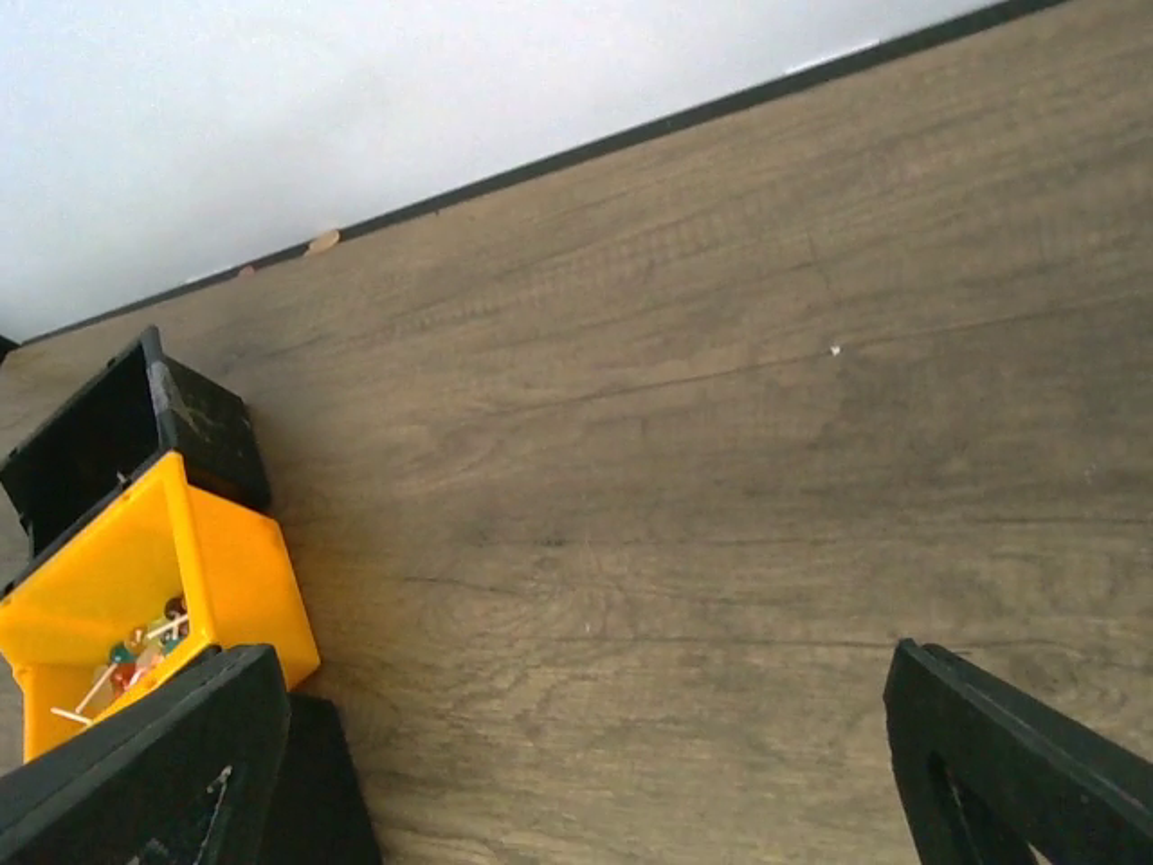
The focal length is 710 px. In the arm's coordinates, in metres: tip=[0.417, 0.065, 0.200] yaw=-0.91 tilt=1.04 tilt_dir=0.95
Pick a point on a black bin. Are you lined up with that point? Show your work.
Black bin: at (173, 413)
Going straight down, the gripper lands at: (817, 783)
Error right in the picture: about -0.300 m
Error up in the picture: about 0.185 m
Picture right, in the arm's axes = (cos(yaw), sin(yaw)) = (cos(-0.91), sin(-0.91)) = (0.614, -0.790)
Picture up, in the arm's axes = (-sin(yaw), cos(yaw)) = (0.790, 0.614)
Move = error right * picture right + error up * picture up = -0.300 * (0.614, -0.790) + 0.185 * (0.790, 0.614) = (-0.038, 0.351) m
New position = tip + move = (0.417, 0.065) + (-0.038, 0.351) = (0.379, 0.416) m
Distance to move = sqrt((-0.038)^2 + 0.351^2) = 0.353 m
Lined up (within 0.02 m)? 0.353 >= 0.02, so no
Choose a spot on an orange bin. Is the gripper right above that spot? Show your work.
Orange bin: at (69, 617)
Going straight down, the gripper lands at: (817, 783)
Error right in the picture: about -0.381 m
Error up in the picture: about 0.088 m
Picture right, in the arm's axes = (cos(yaw), sin(yaw)) = (cos(-0.91), sin(-0.91)) = (0.614, -0.790)
Picture up, in the arm's axes = (-sin(yaw), cos(yaw)) = (0.790, 0.614)
Move = error right * picture right + error up * picture up = -0.381 * (0.614, -0.790) + 0.088 * (0.790, 0.614) = (-0.164, 0.355) m
New position = tip + move = (0.417, 0.065) + (-0.164, 0.355) = (0.253, 0.420) m
Distance to move = sqrt((-0.164)^2 + 0.355^2) = 0.391 m
Lined up (within 0.02 m)? 0.391 >= 0.02, so no
